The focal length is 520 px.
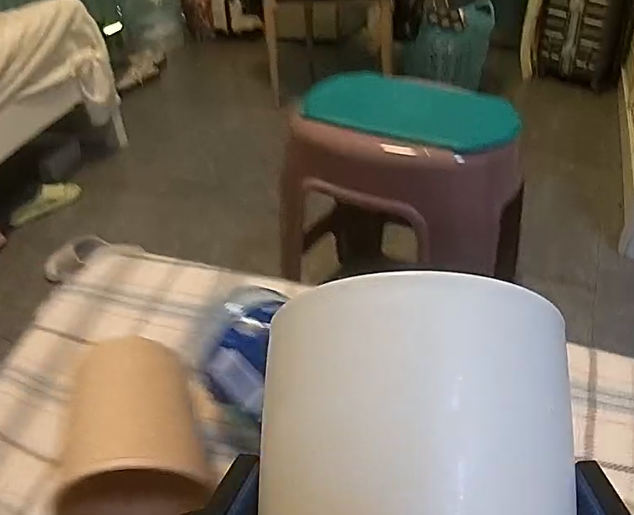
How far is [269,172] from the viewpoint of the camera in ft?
4.99

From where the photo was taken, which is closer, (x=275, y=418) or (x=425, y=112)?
(x=275, y=418)

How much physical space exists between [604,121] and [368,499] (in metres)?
2.02

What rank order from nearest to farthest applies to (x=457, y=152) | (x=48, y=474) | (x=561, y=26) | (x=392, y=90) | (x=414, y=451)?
1. (x=414, y=451)
2. (x=48, y=474)
3. (x=457, y=152)
4. (x=392, y=90)
5. (x=561, y=26)

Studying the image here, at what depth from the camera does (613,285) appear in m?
1.04

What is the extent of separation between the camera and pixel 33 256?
133.9 centimetres

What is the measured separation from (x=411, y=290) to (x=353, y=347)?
1.5cm

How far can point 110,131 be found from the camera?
1702 mm

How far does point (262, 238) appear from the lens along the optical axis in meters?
1.28

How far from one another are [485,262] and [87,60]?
4.571 feet

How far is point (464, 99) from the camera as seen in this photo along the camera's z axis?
0.71 meters

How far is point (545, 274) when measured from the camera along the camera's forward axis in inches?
43.06

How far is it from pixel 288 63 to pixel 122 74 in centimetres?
81.6

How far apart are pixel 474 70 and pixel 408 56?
0.28 meters

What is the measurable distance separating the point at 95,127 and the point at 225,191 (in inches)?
27.00

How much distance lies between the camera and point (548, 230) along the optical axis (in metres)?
1.22

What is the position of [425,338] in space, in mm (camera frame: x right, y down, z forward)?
(19, 14, 86)

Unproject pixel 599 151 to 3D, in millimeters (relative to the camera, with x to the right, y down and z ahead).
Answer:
(920, -383, 1524)

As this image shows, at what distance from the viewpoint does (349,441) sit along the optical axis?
3.21 inches

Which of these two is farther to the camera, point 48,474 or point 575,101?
point 575,101

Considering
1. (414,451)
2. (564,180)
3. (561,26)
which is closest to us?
(414,451)

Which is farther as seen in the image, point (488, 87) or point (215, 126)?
point (488, 87)

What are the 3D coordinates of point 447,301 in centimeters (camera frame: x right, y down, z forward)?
(2.3, 0.8, 9.0)
